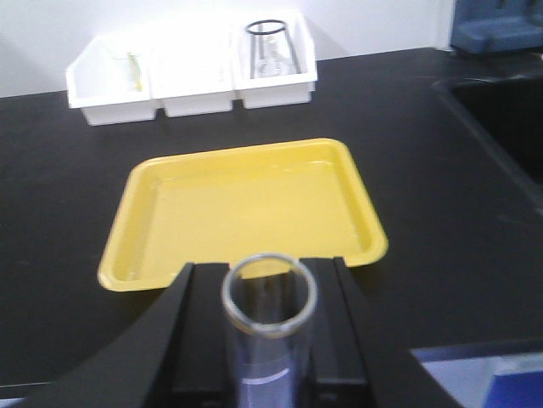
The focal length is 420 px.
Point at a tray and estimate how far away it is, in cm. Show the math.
Pixel: (293, 199)
Edges: (112, 227), (368, 198)
Span in the image = sqrt((368 - 112)^2 + (227 - 198)^2) = 258 px
True span ≈ 33.7 cm
Depth = focal length * true span / span in the image = 420 * 33.7 / 258 = 54.9 cm
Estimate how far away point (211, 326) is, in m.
0.095
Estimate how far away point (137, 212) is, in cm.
59.0
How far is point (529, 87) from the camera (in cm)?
80.0
